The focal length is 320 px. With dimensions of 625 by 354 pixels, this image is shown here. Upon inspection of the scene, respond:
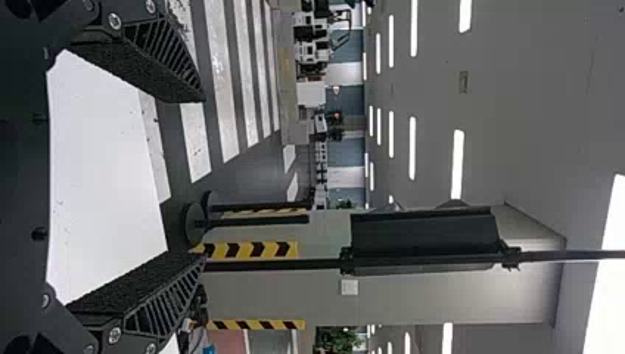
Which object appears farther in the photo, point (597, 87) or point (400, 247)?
point (597, 87)

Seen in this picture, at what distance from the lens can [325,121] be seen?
12.301 meters

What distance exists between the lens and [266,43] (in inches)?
210.94

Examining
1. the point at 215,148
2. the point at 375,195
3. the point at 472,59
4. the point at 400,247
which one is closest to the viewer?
the point at 400,247

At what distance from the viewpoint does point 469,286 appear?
2354 millimetres

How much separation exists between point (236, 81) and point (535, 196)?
10.340 feet

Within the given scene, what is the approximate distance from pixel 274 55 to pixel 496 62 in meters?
4.191

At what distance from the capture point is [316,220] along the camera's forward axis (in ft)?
9.157

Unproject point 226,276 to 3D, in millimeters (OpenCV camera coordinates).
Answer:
(-698, 772, 2443)

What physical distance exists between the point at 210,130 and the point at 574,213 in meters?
2.853

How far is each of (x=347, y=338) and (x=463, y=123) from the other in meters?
7.205

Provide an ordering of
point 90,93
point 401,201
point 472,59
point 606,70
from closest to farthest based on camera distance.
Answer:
point 90,93 < point 606,70 < point 472,59 < point 401,201

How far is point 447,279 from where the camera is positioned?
92.60 inches

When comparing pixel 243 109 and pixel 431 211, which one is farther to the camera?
pixel 243 109

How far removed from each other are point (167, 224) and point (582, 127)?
2746 millimetres

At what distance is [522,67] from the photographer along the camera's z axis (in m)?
2.645

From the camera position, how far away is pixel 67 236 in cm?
41.4

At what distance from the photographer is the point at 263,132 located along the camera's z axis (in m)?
4.967

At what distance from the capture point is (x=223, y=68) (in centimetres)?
322.5

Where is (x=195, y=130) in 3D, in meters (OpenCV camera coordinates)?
(-0.975, -0.360, 2.550)

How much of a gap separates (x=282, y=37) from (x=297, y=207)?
514.4 centimetres

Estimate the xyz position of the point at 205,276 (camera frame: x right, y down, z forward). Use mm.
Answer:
(-861, 777, 2454)

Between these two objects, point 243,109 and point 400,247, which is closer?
point 400,247
